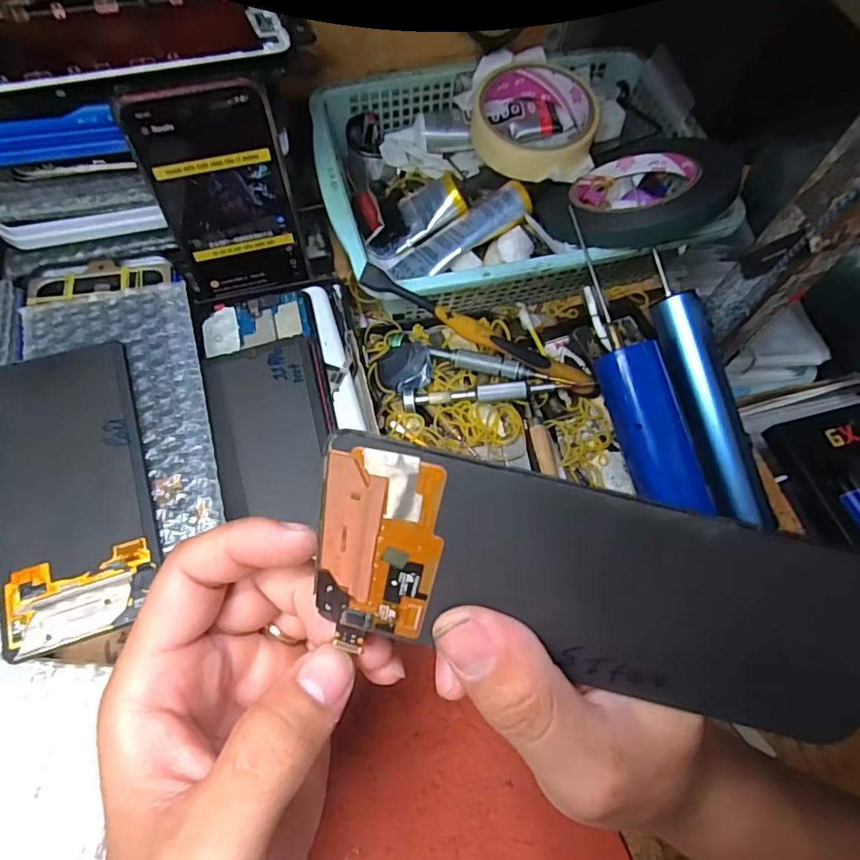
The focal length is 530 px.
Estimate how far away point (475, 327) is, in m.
0.321
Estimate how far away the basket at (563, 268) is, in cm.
38.6
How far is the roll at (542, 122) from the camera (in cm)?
38.6
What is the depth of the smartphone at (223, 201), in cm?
31.9
